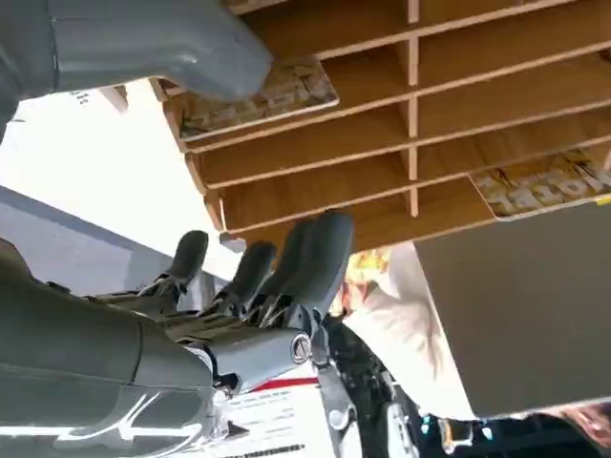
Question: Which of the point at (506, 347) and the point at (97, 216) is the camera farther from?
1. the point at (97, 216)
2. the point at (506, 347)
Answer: 1

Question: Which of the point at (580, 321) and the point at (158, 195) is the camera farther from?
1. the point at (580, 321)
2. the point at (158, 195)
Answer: 2

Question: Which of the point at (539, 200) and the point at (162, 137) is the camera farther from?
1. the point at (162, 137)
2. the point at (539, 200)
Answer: 1

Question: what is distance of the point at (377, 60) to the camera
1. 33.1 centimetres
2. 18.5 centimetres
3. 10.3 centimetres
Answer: 2

